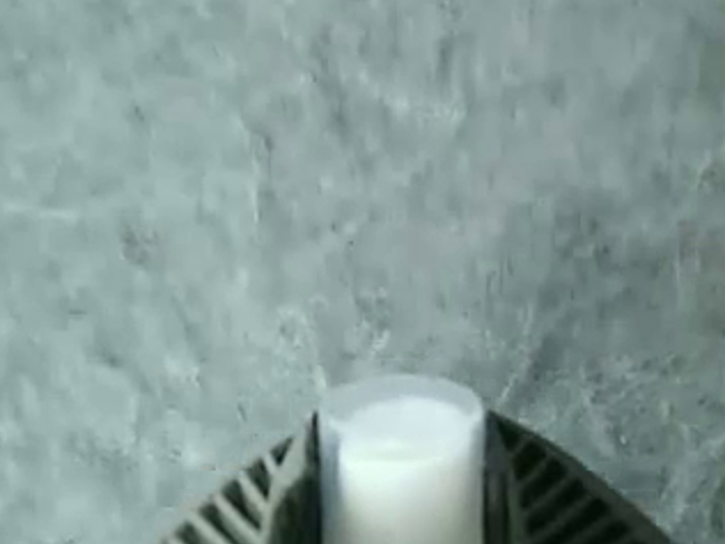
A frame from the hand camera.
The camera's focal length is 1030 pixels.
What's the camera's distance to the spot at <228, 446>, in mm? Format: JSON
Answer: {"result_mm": 216}
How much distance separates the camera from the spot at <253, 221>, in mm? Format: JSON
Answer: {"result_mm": 227}
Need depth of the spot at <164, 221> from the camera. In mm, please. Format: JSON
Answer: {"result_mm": 232}
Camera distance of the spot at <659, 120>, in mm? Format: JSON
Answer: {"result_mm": 218}
